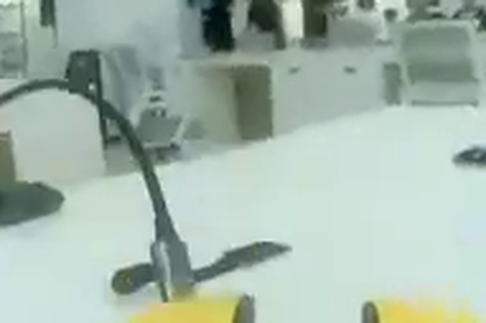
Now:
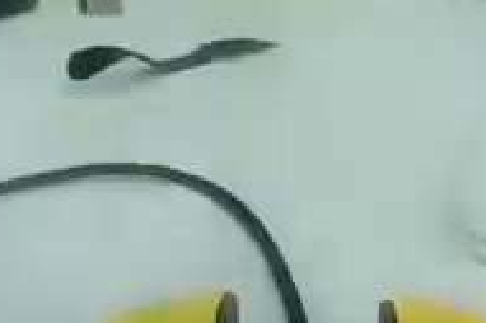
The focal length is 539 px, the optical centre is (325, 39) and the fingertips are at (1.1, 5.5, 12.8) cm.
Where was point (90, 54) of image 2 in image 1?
[133, 271]
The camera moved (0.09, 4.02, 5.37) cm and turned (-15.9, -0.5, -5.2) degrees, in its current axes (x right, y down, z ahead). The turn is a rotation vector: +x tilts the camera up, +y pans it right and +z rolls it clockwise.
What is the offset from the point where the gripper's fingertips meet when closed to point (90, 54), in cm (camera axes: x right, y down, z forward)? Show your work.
Same point in image 1: (133, 271)
Lens distortion: too large to triangulate
Depth by eye ~ 29.0 cm
Right of the camera ~ -13.6 cm
Down from the camera ~ 0.9 cm
Offset = (right, down, depth) - fingertips = (-13.6, 0.9, 29.0) - (1.1, 5.5, 12.8) = (-14.7, -4.6, 16.2) cm
Would the fingertips close on that exact spot? no
